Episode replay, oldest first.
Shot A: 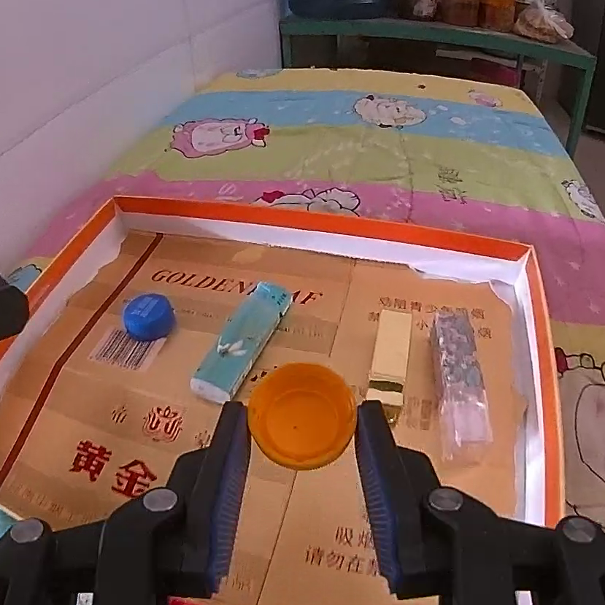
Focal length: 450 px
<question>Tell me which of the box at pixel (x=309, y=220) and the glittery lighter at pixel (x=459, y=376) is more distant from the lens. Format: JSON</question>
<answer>{"value": "box"}</answer>
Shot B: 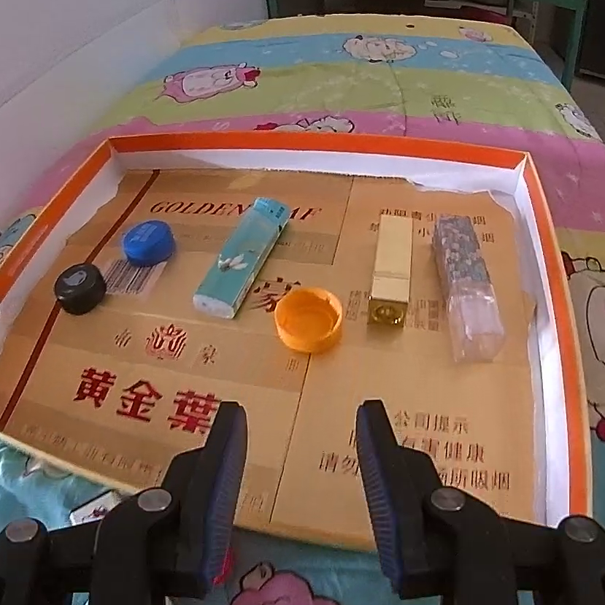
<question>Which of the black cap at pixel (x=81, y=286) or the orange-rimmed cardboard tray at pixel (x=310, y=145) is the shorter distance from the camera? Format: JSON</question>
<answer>{"value": "black cap"}</answer>
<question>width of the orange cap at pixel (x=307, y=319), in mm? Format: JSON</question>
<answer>{"value_mm": 31}</answer>
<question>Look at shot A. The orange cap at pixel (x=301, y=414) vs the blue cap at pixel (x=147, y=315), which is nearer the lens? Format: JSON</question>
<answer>{"value": "orange cap"}</answer>
